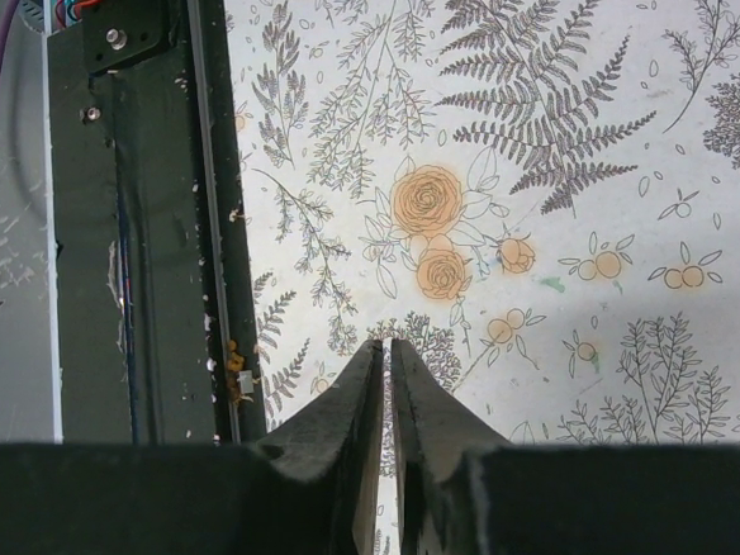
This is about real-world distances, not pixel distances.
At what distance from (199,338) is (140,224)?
91mm

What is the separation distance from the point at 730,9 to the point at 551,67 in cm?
8.4

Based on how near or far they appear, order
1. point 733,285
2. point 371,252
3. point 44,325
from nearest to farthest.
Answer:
point 733,285, point 371,252, point 44,325

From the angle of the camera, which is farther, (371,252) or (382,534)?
(371,252)

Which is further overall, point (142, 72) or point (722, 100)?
point (142, 72)

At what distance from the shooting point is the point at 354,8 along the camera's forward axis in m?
0.333

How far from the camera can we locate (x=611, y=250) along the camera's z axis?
25.9 cm

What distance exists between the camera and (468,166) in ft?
0.956

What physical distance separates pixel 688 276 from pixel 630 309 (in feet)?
0.096

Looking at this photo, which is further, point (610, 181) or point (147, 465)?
point (610, 181)

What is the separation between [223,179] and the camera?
354 mm

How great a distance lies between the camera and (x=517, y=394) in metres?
0.265

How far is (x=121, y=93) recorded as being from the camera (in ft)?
1.278

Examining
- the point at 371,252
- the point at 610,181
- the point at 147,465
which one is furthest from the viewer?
the point at 371,252

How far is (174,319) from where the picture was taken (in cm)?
34.6

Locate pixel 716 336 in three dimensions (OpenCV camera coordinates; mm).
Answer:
(155, 26, 237)

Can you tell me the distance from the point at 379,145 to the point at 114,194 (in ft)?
0.622

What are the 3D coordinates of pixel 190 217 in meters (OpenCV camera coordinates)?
(-0.114, -0.038, 0.353)

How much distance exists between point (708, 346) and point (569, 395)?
65 mm

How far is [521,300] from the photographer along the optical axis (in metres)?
0.271

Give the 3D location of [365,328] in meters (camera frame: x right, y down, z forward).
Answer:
(-0.002, 0.028, 0.299)

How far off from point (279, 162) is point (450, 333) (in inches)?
5.83

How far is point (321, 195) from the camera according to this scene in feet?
1.055
